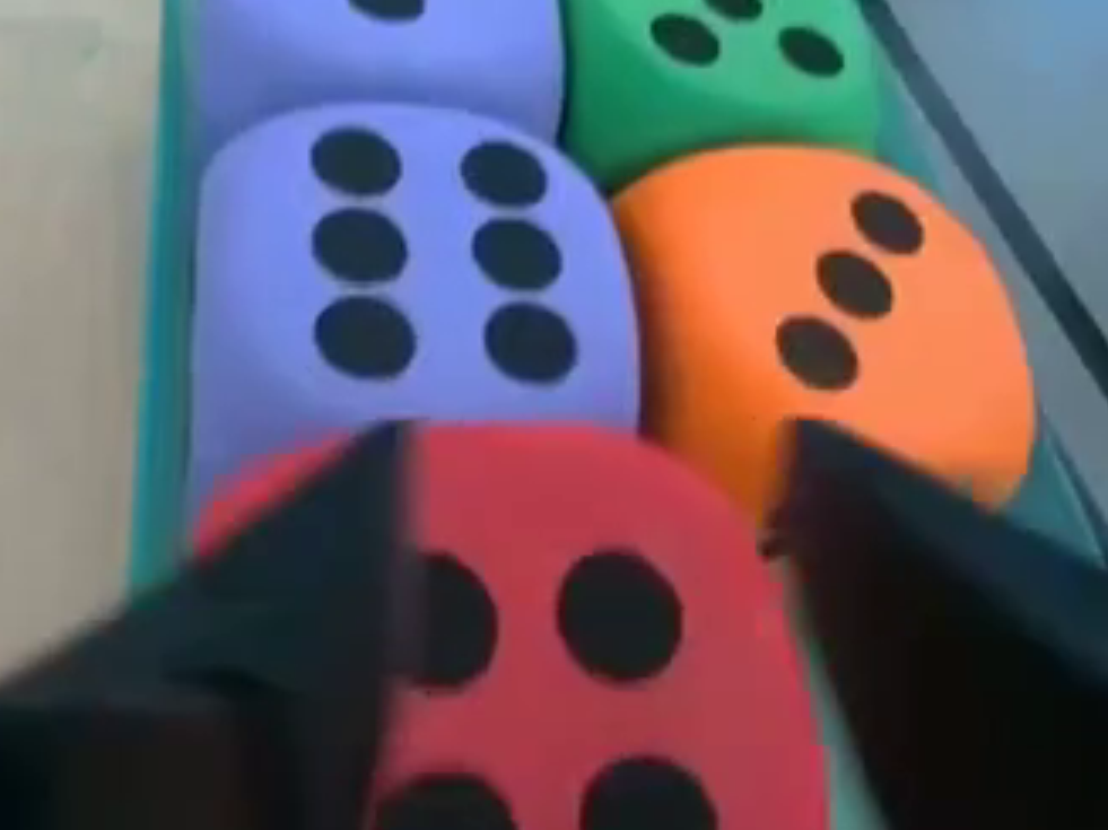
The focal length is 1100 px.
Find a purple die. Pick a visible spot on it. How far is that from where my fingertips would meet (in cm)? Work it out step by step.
Where the fingertips would meet: at (601, 468), depth ≈ 10.9 cm
Purple die: at (411, 293), depth ≈ 18.9 cm
Forward = object depth − fingertip depth = 18.9 − 10.9 = 8.0 cm
Right of the fingertips ≈ -2.5 cm
Down from the fingertips ≈ -1.6 cm
Straight-line distance = √(forward² + right² + down²) = √(8.0² + (-2.5)² + (-1.6)²) = 8.5 cm
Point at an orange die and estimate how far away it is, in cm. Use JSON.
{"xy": [818, 289], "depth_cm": 21.3}
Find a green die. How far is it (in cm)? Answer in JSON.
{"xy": [723, 49], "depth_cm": 24.8}
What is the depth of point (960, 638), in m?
0.073
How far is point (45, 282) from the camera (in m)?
0.263
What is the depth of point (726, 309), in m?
0.204
